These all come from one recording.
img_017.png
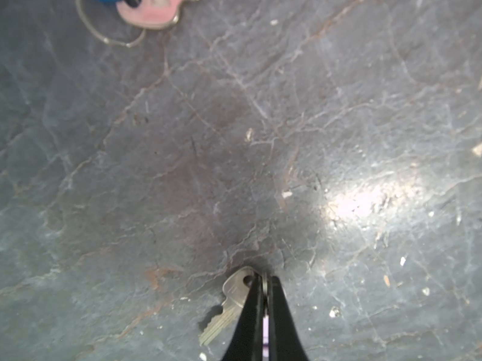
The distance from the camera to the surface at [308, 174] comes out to 80 mm.
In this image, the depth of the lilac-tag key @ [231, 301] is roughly 108 mm.
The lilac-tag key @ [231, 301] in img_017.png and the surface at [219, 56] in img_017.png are 105 mm apart.
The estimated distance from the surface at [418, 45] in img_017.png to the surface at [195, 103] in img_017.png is 80 mm.
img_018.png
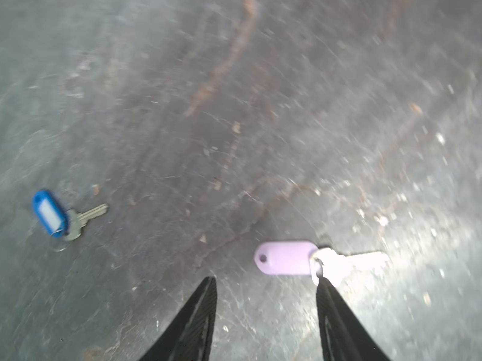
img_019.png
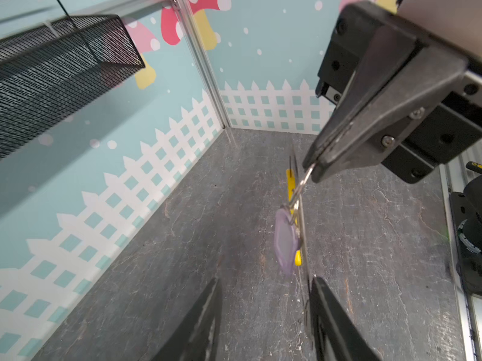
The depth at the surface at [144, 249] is 561 mm.
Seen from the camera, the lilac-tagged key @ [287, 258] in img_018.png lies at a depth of 152 mm.
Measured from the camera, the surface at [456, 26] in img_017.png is 57 mm away.
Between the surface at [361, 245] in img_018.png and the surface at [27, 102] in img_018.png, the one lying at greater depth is the surface at [27, 102] in img_018.png.
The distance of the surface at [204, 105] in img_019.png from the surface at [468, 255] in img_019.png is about 818 mm.
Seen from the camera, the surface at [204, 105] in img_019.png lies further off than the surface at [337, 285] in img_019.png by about 435 mm.
